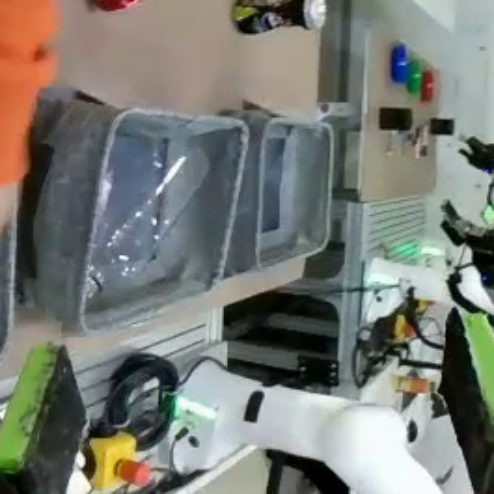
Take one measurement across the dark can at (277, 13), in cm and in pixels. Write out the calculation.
True size ≈ 13.9 cm
Opposite edges: (231, 16), (324, 10)
Size in the image = √((324 - 231)² + (16 - 10)²) = 93 px
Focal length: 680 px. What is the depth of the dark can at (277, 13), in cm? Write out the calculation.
Depth = focal length × true size / size in the image = 680 × 13.9 / 93 = 101.6 cm
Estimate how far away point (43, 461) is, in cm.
11.0
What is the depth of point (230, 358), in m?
2.42
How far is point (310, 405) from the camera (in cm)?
107.6
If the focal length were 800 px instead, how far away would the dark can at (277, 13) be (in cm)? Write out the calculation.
Depth = focal length × true size / size in the image = 800 × 13.9 / 93 = 119.6 cm
